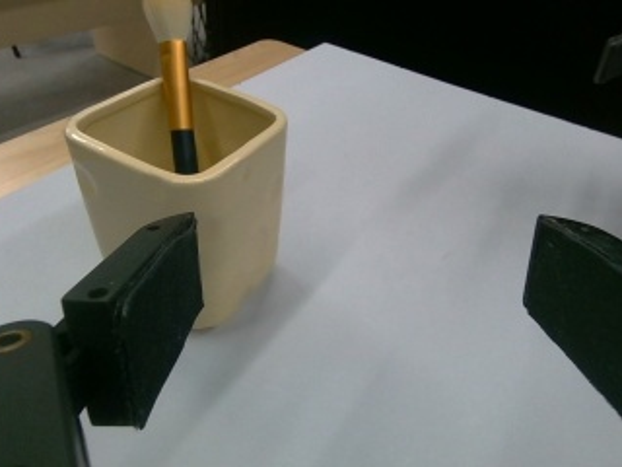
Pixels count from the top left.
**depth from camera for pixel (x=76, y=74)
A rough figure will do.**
1929 mm

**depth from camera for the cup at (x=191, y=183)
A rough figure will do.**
170 mm

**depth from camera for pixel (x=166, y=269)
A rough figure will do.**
73 mm

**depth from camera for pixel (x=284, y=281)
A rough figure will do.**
283 mm

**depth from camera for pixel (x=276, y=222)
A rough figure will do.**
251 mm

